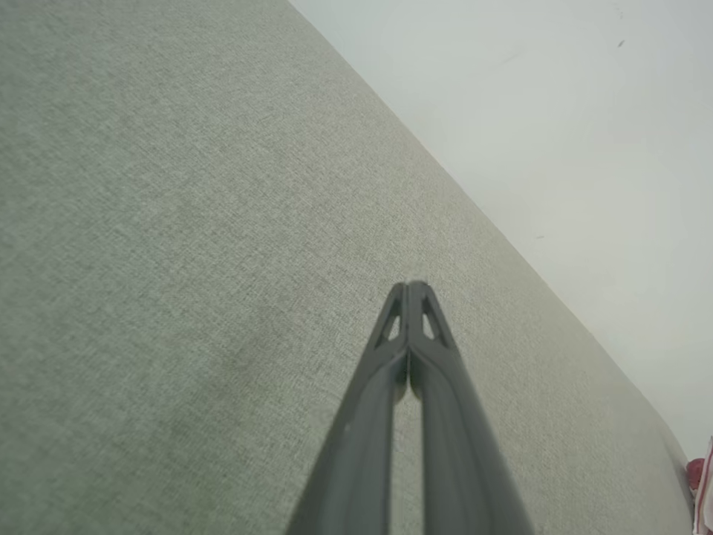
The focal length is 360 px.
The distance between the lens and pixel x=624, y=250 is 579 millimetres.
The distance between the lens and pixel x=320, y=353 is 171 millimetres.
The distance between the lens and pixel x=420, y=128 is 584 millimetres.
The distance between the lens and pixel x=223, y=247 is 170 millimetres.
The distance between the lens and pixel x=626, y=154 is 508 millimetres.
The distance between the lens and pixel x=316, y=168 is 238 millimetres.
